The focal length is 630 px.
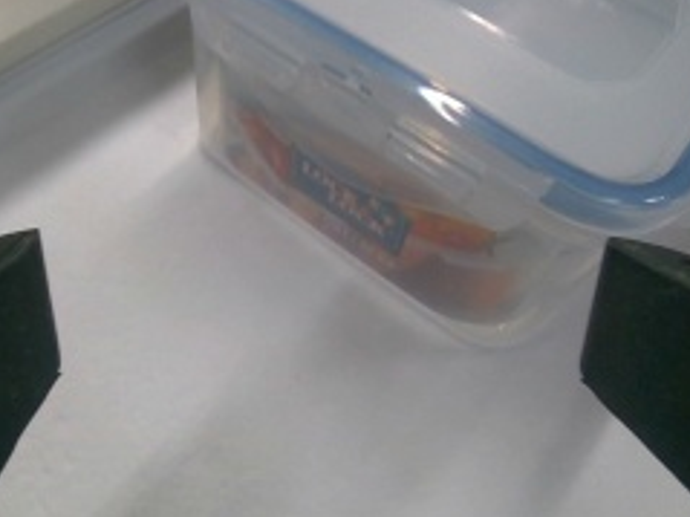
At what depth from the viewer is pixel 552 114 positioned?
4.87 inches

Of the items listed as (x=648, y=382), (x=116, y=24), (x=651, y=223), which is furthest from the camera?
(x=116, y=24)

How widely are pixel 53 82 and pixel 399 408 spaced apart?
0.150 m

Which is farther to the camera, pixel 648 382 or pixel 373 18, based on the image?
pixel 373 18

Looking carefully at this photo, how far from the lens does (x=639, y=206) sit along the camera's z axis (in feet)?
0.375

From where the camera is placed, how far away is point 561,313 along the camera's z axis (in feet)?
0.587

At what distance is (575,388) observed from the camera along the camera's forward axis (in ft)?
0.545

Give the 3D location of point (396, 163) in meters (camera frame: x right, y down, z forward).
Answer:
(0.011, -0.021, 0.140)

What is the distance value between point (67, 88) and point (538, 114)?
0.149 meters

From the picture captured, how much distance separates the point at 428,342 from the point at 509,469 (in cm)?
3.6

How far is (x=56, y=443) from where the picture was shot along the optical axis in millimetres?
134

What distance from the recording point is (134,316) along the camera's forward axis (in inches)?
6.12

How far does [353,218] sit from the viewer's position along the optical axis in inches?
6.55

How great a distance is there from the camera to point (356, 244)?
0.571 ft

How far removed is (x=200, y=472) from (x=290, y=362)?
0.113 feet

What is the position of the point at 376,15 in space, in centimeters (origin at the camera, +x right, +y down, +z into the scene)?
(0.6, -5.0, 13.2)

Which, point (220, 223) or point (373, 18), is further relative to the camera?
point (220, 223)

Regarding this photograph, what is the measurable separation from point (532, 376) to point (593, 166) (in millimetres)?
68

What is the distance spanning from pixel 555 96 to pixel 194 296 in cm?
9.7

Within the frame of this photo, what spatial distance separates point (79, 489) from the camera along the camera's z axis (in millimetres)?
130

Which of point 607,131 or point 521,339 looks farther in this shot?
point 521,339

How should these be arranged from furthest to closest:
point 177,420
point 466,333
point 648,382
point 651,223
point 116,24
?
point 116,24 > point 466,333 > point 177,420 > point 651,223 > point 648,382

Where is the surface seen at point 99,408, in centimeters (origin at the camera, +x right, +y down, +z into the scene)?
(-5.8, 3.5, 14.1)
